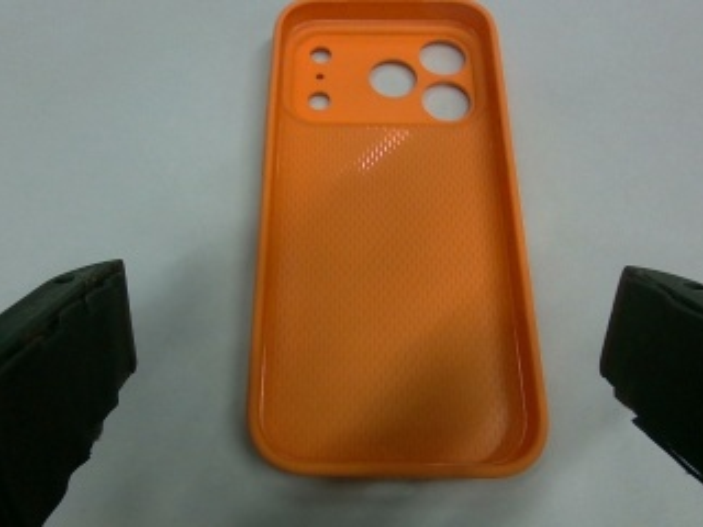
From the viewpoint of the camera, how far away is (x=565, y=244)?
0.484 feet

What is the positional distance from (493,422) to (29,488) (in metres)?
0.105

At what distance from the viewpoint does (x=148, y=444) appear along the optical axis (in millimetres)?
120

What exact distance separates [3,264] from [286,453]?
102mm

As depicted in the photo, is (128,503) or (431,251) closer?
(128,503)

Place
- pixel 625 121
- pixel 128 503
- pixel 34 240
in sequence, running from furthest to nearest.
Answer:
1. pixel 625 121
2. pixel 34 240
3. pixel 128 503

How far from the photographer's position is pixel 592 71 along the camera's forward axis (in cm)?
17.3

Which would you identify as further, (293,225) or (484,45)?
(484,45)

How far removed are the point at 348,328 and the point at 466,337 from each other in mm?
33

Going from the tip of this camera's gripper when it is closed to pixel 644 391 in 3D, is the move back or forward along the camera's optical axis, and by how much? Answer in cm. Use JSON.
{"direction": "back", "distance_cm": 3.3}

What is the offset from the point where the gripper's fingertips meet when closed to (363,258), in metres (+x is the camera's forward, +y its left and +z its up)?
(0.028, 0.000, 0.008)

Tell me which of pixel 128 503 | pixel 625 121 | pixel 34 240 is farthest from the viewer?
pixel 625 121

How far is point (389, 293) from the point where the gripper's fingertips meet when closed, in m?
0.026

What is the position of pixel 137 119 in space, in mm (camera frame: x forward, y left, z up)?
(157, 73, 49)

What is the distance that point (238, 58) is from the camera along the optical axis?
16.9 centimetres

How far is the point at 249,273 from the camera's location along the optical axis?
0.457 feet

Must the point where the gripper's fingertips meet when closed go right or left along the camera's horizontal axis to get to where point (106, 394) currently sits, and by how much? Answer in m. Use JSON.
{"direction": "left", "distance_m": 0.043}

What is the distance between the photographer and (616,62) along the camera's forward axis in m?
0.175

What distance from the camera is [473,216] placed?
0.488 feet

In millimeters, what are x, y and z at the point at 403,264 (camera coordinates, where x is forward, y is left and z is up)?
(141, -15, 0)

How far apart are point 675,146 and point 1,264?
0.217 meters

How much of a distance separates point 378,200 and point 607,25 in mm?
116

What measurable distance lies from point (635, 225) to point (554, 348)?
4.9cm

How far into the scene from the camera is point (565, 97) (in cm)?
16.8

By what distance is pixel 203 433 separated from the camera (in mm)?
122

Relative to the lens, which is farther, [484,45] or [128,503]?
[484,45]

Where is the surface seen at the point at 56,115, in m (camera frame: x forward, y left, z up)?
(0.156, 0.102, 0.051)
